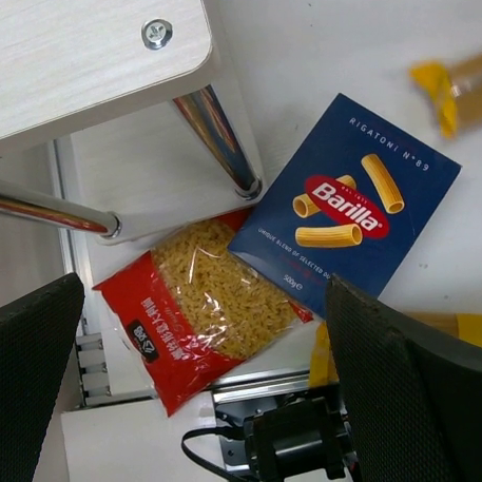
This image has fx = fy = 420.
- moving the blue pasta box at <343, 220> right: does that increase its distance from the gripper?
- yep
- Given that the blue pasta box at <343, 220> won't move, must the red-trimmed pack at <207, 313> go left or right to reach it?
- right
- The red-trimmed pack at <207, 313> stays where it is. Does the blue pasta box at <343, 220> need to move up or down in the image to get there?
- down
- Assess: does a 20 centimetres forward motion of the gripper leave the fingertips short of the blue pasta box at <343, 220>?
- nope
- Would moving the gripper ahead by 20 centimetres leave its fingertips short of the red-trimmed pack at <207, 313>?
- nope
